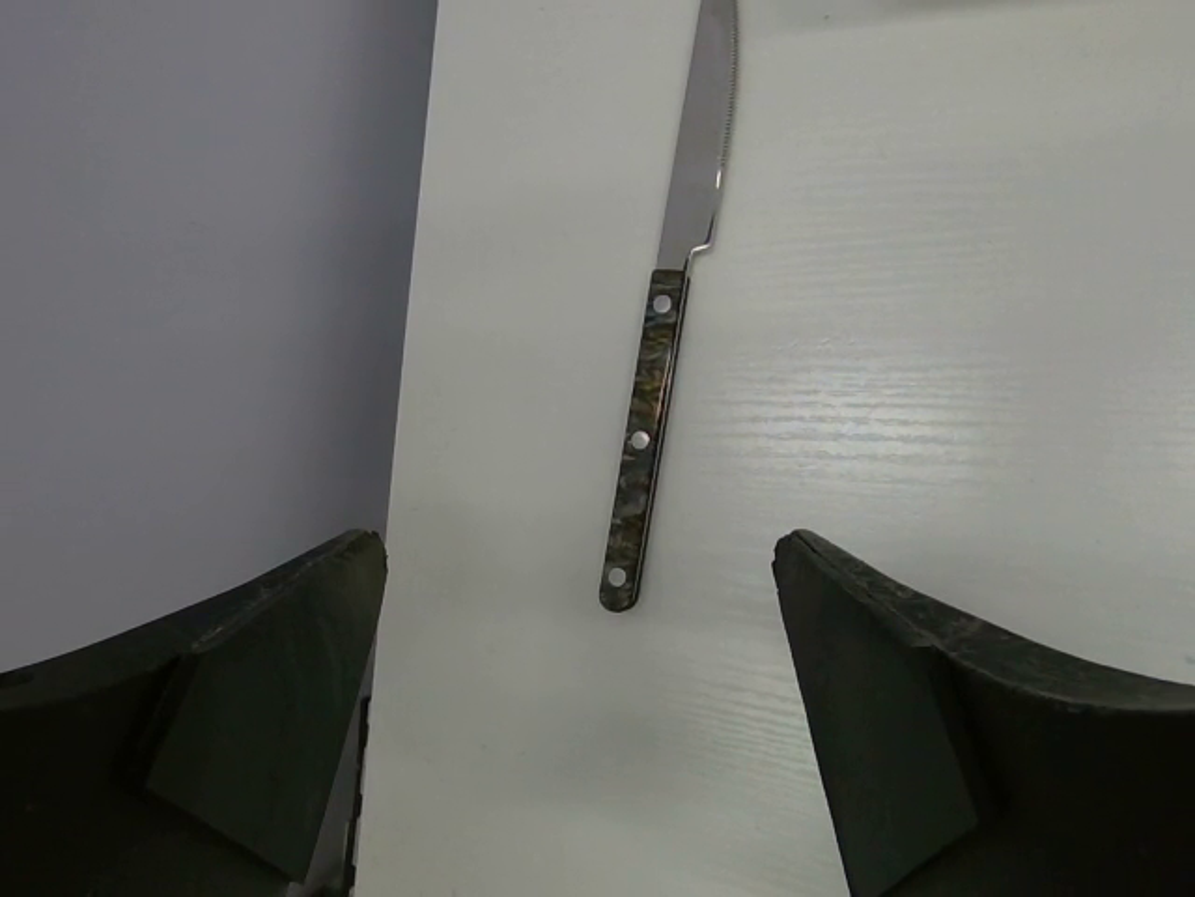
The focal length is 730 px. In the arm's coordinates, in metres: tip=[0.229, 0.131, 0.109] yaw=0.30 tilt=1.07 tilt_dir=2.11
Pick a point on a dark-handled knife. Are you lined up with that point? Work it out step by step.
Dark-handled knife: at (702, 141)
Going straight down, the gripper lands at: (703, 543)
Offset right in the picture ~ 0.005 m
Offset up in the picture ~ 0.135 m
Picture right, in the arm's axes = (cos(yaw), sin(yaw)) = (cos(0.30), sin(0.30)) = (0.955, 0.296)
Picture up, in the arm's axes = (-sin(yaw), cos(yaw)) = (-0.296, 0.955)
Move = offset right * picture right + offset up * picture up = 0.005 * (0.955, 0.296) + 0.135 * (-0.296, 0.955) = (-0.035, 0.130) m
Target = tip + move = (0.229, 0.131) + (-0.035, 0.130) = (0.194, 0.261) m
Distance to move = sqrt((-0.035)**2 + 0.130**2) = 0.135 m
Lined up (within 0.02 m)? 0.135 >= 0.02, so no
